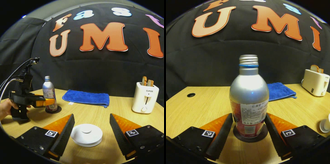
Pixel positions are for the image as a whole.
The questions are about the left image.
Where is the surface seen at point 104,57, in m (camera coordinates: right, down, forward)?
(0.160, -0.210, 0.493)

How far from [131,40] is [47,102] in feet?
2.200

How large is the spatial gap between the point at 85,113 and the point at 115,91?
1.085 feet

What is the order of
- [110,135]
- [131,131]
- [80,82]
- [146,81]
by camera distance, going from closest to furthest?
1. [131,131]
2. [110,135]
3. [146,81]
4. [80,82]

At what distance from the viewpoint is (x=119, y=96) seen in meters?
0.524

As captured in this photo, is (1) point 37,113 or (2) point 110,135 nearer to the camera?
(2) point 110,135

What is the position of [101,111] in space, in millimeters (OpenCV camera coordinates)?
(101, 181, 355)

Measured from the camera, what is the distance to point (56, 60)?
693 mm

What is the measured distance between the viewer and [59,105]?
42.9 cm

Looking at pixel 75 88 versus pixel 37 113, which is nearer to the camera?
pixel 37 113

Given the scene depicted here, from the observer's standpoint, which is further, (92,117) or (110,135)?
(92,117)

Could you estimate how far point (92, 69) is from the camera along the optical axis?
56.0 cm

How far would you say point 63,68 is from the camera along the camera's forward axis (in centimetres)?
68.0

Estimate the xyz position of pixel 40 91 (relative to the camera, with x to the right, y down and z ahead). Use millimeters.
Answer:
(-448, 107, 691)

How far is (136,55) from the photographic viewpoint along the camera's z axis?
37.6 centimetres

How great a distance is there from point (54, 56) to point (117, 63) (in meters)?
0.624

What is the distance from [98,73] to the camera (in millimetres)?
548

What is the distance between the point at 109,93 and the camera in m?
0.554

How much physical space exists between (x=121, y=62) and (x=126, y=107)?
13.86 inches

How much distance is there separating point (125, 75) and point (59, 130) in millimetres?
535

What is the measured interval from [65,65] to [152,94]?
695 mm

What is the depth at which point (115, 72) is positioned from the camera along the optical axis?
0.489 metres

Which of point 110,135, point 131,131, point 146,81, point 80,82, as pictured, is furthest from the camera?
point 80,82
